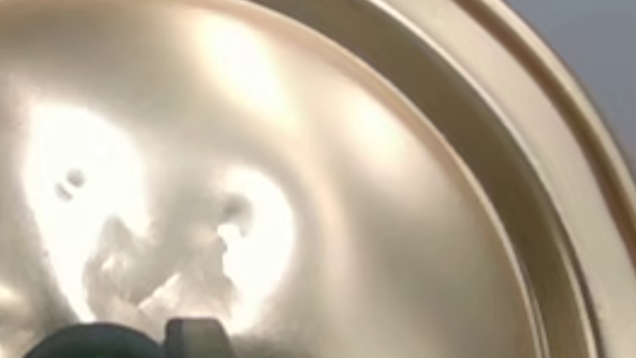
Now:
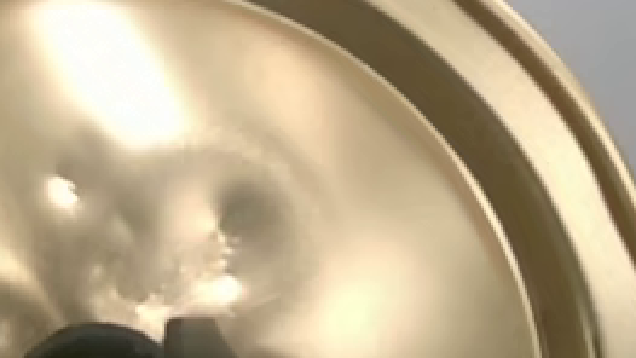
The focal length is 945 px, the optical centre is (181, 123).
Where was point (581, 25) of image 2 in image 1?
out of view
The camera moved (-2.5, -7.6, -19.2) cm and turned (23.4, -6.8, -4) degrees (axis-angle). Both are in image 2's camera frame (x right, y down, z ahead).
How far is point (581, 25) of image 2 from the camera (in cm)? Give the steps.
In image 1: out of view, so can't triangulate
Depth by eye ≈ 53.7 cm
